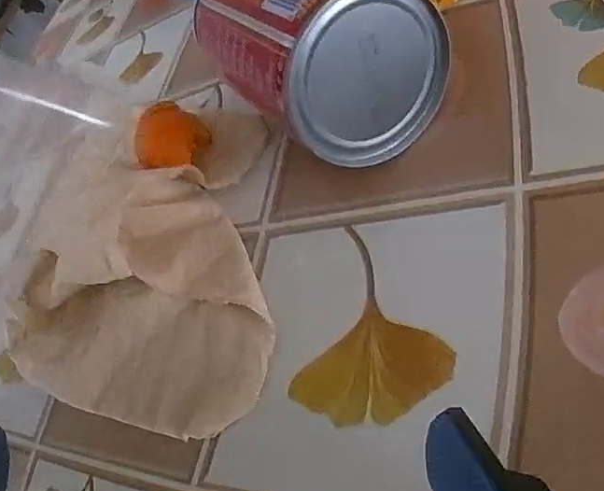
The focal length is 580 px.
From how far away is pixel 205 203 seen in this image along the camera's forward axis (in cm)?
23.4

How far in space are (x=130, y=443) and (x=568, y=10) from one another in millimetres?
222

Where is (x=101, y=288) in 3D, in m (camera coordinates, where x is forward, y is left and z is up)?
(0.229, 0.084, -0.018)

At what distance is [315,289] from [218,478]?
0.066 metres

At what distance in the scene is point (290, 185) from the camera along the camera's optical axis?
213 mm

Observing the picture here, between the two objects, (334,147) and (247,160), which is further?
(247,160)

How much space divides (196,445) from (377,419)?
62 millimetres

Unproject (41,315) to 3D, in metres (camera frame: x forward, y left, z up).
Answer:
(0.230, 0.113, -0.030)

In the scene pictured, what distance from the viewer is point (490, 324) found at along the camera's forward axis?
0.144 meters

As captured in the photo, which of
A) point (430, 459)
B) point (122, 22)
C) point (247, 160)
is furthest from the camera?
point (122, 22)

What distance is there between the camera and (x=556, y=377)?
0.417 feet

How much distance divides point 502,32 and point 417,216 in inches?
3.20

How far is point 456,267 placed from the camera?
0.520ft

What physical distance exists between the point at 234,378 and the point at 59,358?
8.7 centimetres

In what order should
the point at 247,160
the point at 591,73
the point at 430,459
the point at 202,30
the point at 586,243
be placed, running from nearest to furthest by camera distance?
the point at 430,459 < the point at 586,243 < the point at 591,73 < the point at 202,30 < the point at 247,160

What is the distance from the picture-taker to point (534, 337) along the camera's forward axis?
0.135 metres

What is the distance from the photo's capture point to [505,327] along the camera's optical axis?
0.141 m

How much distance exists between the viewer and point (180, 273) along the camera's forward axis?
0.714ft

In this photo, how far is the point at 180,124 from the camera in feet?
0.800

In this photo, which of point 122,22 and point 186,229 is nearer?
point 186,229

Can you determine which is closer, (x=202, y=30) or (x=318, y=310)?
(x=318, y=310)

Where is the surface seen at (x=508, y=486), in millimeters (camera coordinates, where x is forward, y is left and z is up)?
(85, -35, -39)

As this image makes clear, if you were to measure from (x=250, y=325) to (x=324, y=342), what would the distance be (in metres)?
0.030
